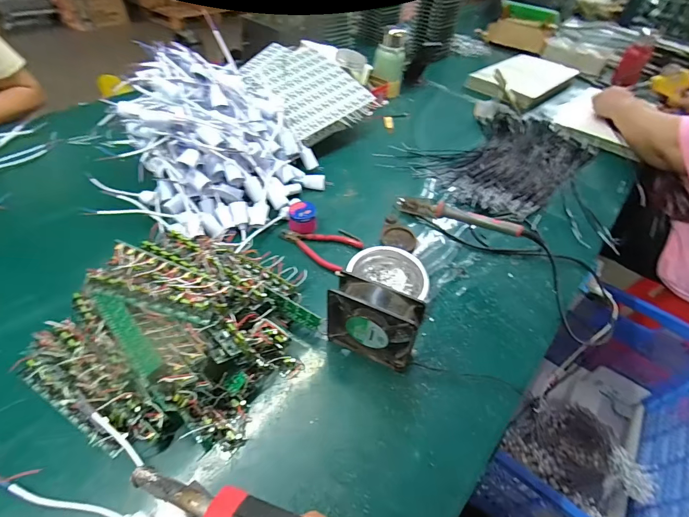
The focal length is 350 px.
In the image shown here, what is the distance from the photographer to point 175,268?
467 mm

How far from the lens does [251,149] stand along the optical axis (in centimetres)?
67.8

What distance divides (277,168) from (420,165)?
13.77 inches

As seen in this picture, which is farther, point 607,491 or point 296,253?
point 607,491

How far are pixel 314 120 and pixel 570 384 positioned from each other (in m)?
1.203

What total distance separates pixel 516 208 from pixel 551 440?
2.546ft

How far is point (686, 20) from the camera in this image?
5.720 ft

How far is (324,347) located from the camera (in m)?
0.525

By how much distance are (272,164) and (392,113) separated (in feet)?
1.531

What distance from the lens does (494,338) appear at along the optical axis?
541mm

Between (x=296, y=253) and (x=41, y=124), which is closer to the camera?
(x=296, y=253)

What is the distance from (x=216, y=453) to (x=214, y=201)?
43.1 cm

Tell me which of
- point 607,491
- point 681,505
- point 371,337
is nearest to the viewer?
point 371,337

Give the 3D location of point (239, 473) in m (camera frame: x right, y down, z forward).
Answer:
(-0.119, 0.243, 0.401)

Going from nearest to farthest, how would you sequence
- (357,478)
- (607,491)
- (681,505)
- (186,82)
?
(357,478) → (186,82) → (681,505) → (607,491)

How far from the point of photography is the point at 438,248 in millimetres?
668

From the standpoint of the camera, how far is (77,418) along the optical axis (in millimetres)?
432

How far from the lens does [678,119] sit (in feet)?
2.612

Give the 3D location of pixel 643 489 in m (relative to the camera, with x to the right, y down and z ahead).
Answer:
(0.708, 0.546, 0.838)

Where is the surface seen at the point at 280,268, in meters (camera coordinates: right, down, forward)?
(-0.106, 0.016, 0.585)

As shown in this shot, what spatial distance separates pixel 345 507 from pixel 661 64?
1739 mm

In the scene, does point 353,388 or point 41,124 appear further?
point 41,124

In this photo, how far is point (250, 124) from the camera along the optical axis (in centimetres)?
69.8
